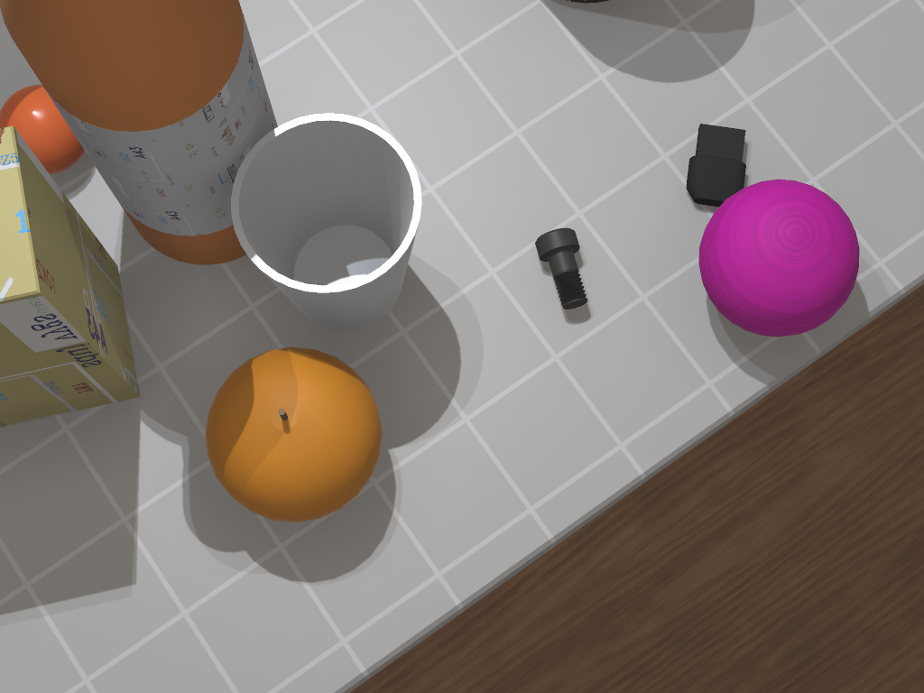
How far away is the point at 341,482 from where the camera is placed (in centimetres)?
57.5

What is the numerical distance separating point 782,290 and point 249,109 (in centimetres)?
22.4

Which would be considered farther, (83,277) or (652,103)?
(652,103)

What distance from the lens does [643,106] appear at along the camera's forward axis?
2.199 feet

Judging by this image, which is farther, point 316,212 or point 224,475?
point 316,212

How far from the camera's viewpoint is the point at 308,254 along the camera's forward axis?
0.648 metres

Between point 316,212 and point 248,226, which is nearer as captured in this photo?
point 248,226

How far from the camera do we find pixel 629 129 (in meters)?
0.667

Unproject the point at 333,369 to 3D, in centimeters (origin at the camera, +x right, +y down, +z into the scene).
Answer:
(-5.2, 0.9, 58.2)

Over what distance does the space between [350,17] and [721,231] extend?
20.9 cm

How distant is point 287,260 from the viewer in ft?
2.078

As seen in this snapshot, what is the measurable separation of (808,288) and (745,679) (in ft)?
2.646

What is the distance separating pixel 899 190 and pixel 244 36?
1.028 ft

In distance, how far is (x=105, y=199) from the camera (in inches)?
25.93

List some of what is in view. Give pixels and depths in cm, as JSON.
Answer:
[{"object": "cup", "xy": [329, 217], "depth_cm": 64.2}, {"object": "ball", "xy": [779, 258], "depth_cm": 58.4}]

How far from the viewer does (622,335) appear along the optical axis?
64.2 cm

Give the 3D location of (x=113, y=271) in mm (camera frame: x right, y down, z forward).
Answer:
(-153, -33, 635)

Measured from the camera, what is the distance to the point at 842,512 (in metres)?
1.354
